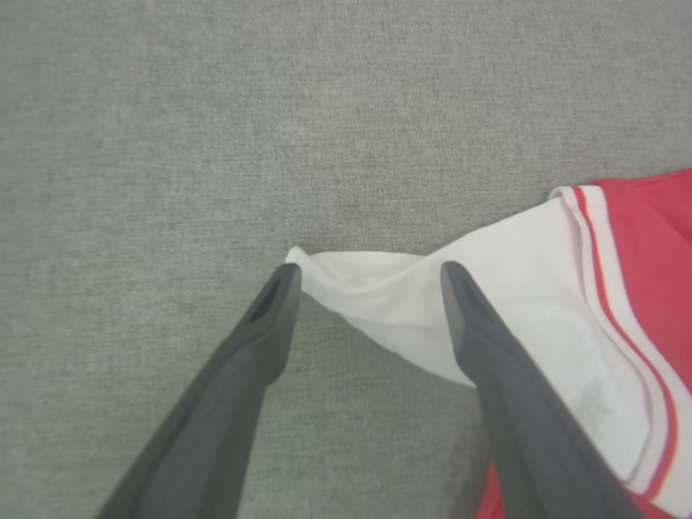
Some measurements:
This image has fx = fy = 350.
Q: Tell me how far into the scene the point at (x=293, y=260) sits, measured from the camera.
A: 0.13 m.
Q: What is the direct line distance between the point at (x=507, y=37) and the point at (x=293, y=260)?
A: 0.14 m.
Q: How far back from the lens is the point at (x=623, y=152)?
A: 0.14 m.
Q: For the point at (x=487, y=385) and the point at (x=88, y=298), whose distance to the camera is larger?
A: The point at (x=88, y=298).
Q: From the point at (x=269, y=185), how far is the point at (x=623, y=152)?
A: 0.15 m.
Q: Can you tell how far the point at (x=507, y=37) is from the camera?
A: 0.15 m.
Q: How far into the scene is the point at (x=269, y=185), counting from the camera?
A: 0.14 m.
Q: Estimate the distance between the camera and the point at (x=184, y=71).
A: 0.15 m.
